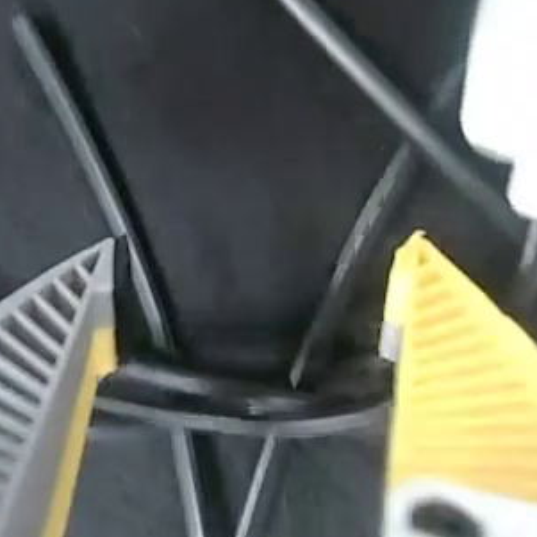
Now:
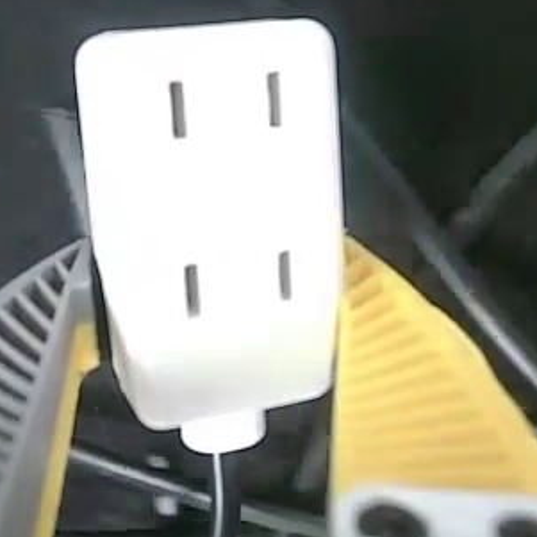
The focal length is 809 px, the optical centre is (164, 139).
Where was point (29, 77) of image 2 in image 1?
out of view
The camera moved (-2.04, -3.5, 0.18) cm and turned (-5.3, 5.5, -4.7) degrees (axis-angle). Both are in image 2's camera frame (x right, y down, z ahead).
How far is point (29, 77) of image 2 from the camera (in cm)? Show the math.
In image 1: out of view, so can't triangulate
Depth ~ 14.0 cm
